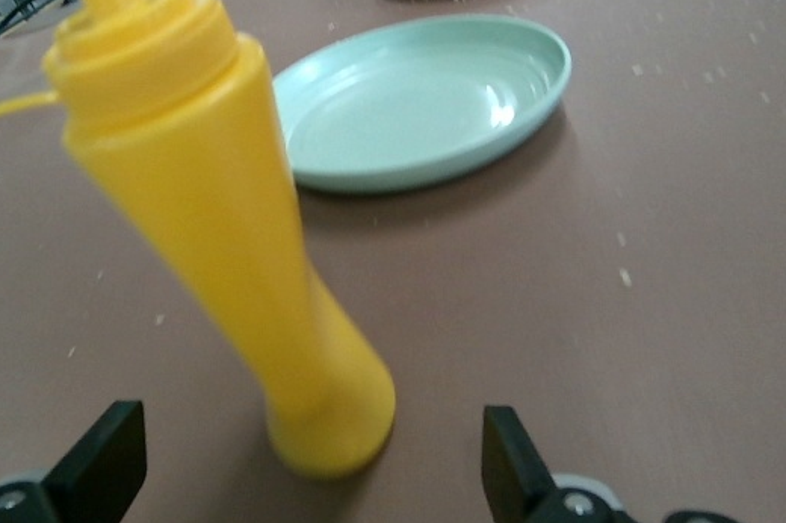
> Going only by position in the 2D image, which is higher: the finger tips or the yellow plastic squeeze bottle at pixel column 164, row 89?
the yellow plastic squeeze bottle at pixel column 164, row 89
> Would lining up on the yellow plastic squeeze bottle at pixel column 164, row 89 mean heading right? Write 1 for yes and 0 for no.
0
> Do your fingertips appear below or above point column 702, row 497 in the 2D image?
above
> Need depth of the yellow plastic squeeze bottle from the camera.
11.0 cm
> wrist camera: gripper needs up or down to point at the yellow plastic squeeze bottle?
up
